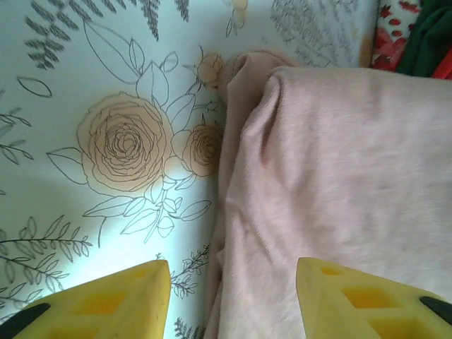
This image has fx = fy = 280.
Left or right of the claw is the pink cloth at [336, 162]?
Right.
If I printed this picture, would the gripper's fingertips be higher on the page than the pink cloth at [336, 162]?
No.
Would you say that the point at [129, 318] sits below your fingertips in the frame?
Yes.
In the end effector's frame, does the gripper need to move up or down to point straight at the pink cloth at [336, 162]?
Up.
